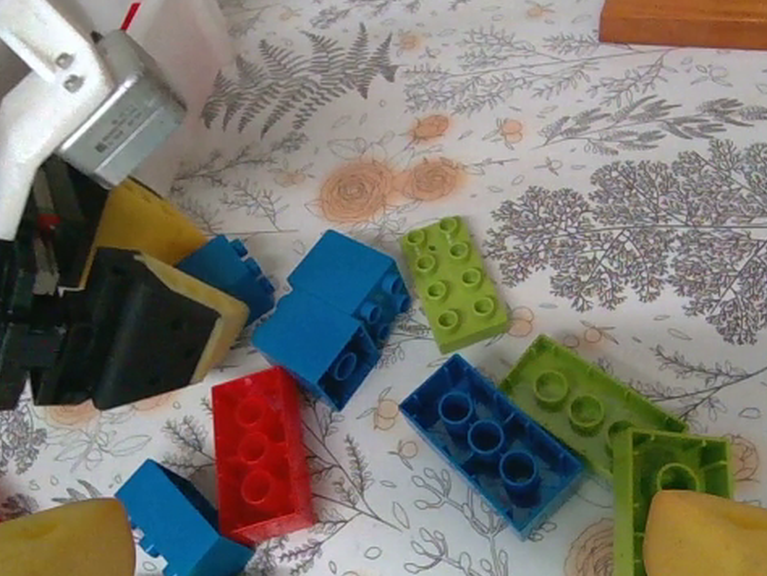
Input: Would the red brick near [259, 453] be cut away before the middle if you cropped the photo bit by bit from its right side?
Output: No
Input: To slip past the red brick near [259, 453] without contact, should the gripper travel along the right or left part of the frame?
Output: Right
